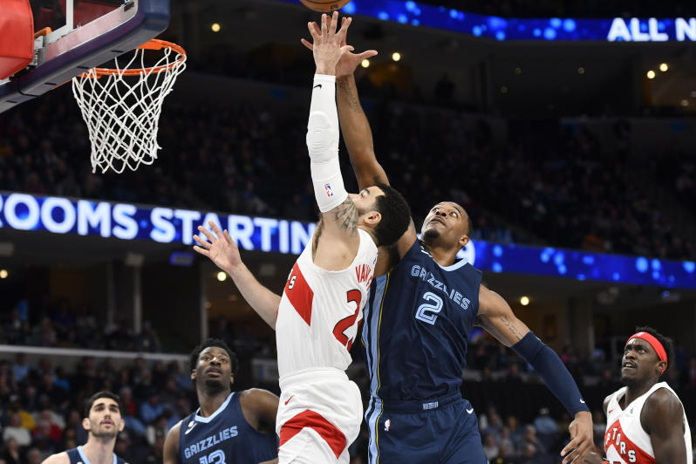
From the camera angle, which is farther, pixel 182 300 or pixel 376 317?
pixel 182 300

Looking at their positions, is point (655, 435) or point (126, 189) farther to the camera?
point (126, 189)

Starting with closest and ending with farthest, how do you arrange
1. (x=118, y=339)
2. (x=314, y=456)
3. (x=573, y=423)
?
(x=314, y=456), (x=573, y=423), (x=118, y=339)

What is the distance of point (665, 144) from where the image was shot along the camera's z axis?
95.1ft

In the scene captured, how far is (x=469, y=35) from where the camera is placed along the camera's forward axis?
26.1 metres

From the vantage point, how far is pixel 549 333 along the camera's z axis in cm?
2841

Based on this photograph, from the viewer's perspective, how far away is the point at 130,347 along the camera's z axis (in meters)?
18.2

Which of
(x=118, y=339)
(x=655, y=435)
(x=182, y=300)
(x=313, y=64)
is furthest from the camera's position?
(x=313, y=64)

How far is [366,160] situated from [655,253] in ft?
66.5

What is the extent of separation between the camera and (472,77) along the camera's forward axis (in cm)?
2956

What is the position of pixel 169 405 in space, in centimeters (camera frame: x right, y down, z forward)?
(-251, 243, 1559)

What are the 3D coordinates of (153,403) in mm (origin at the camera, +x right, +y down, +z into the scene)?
(-2715, 2397, 15518)

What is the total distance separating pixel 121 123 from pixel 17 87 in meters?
1.86

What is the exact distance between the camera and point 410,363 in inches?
202

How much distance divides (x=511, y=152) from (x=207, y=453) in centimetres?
2109

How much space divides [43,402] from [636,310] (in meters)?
19.5

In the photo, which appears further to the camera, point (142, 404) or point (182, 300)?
point (182, 300)

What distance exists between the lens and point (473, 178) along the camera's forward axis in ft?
81.6

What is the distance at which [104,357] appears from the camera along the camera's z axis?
17499 millimetres

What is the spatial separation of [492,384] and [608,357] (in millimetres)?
11149

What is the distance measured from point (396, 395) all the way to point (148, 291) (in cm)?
1813

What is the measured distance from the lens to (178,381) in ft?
54.6

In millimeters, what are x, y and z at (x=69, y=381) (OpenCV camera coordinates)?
(-3967, 2129, 15795)
